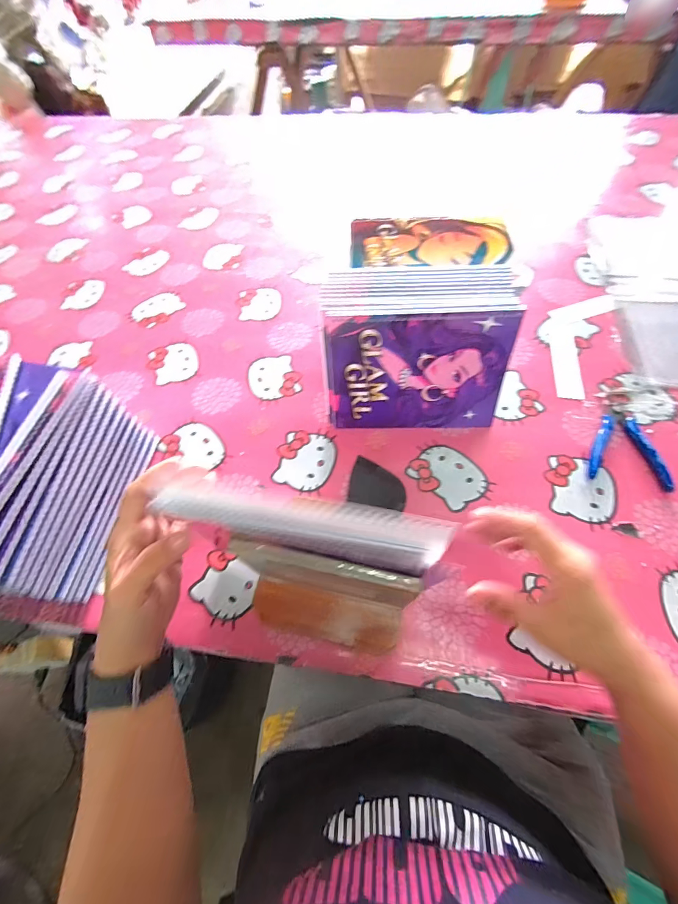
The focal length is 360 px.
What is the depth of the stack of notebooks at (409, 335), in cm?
45.5
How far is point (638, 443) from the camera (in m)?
0.42
